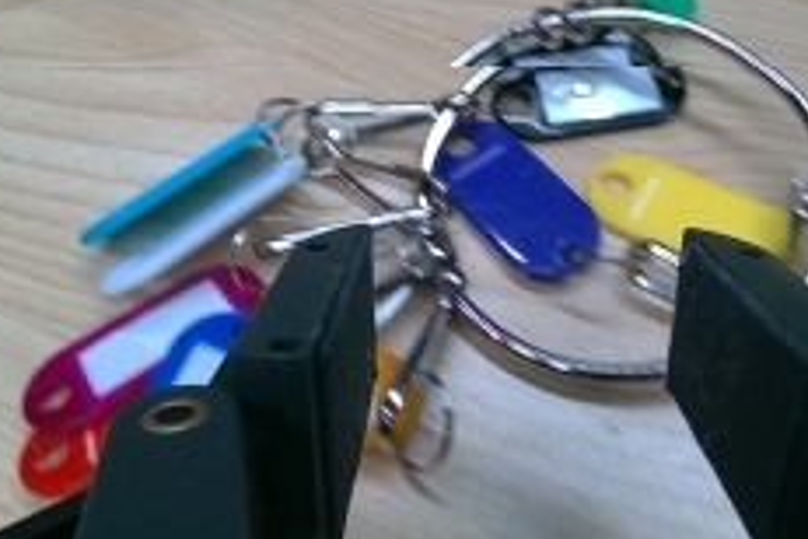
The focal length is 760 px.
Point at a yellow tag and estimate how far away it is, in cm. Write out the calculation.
Position in the image: (652, 201)
Edge pixels: (593, 181), (789, 246)
Size in pixels = sqrt((789 - 593)^2 + (246 - 181)^2) = 206 px
Physical size: about 4.4 cm
Depth = focal length * physical size / size in pixels = 760 * 4.4 / 206 = 16.2 cm
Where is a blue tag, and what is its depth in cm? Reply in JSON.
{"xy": [522, 208], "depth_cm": 16.4}
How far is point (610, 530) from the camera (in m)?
0.133
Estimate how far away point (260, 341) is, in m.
0.074
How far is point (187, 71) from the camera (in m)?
0.192
